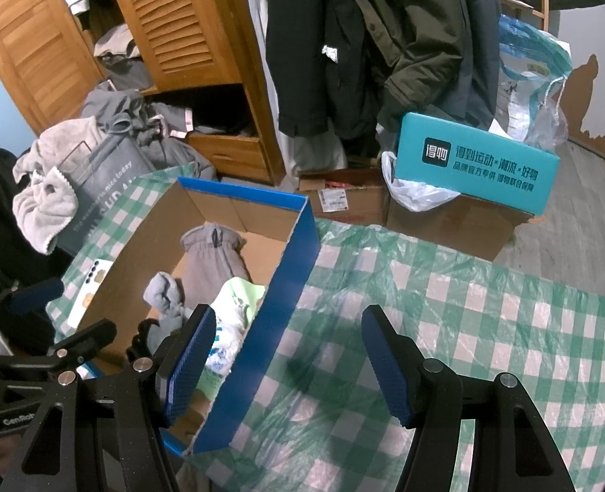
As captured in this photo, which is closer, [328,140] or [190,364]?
[190,364]

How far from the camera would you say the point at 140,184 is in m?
0.578

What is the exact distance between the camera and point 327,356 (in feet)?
1.010

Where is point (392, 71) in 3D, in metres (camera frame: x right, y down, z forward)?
(0.199, -0.375, 0.493)

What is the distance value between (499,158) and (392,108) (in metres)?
0.227

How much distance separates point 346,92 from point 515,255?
28.66 inches

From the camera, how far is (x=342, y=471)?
0.778 feet

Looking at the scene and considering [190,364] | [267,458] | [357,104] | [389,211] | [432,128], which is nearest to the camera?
[190,364]

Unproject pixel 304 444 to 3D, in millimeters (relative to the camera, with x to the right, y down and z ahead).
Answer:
(5, 225, 257)

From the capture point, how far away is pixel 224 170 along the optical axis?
102.9 cm

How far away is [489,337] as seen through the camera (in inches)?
11.70

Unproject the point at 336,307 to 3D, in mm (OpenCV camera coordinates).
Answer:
(42, 77, 342)

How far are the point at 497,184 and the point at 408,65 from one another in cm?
28.3

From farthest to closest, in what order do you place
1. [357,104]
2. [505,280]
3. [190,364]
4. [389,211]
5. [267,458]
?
1. [389,211]
2. [357,104]
3. [505,280]
4. [267,458]
5. [190,364]

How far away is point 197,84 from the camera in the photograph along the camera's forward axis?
71.5cm

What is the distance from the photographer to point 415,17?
1.069 ft

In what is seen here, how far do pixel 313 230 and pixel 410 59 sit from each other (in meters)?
0.374

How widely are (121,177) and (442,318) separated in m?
0.750

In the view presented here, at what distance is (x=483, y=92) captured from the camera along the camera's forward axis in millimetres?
370

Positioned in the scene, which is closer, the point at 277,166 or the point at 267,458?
the point at 267,458

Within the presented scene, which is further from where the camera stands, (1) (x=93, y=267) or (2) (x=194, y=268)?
(1) (x=93, y=267)

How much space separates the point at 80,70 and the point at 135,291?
3.644 ft

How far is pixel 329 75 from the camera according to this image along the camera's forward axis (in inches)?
20.14
